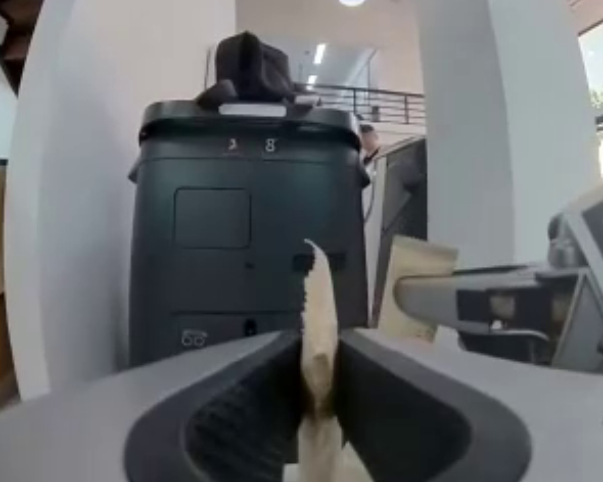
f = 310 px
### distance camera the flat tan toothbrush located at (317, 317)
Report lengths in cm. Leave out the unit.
11.1

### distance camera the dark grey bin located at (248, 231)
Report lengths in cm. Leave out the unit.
61.5

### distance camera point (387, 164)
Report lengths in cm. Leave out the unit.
99.9

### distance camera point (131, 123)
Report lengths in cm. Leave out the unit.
82.9

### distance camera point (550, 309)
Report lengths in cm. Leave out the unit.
13.6

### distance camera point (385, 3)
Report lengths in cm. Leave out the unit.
502.4

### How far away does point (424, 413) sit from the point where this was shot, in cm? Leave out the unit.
7.1

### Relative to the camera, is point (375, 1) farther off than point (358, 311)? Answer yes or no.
yes

